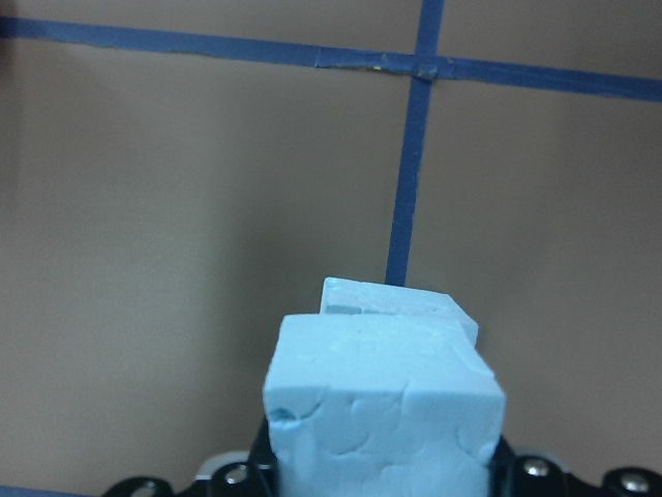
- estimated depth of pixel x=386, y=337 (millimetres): 150
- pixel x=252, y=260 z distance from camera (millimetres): 238
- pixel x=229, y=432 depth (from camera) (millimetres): 250
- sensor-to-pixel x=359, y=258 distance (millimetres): 237
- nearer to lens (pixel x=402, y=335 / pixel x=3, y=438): pixel x=402, y=335
